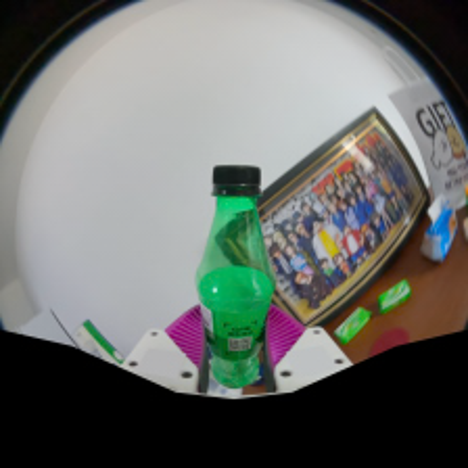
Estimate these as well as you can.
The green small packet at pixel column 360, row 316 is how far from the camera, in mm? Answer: Approx. 292 millimetres
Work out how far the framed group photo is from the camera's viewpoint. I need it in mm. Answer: Approx. 373 millimetres
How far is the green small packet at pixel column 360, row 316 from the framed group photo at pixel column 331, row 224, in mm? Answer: Approx. 223 millimetres
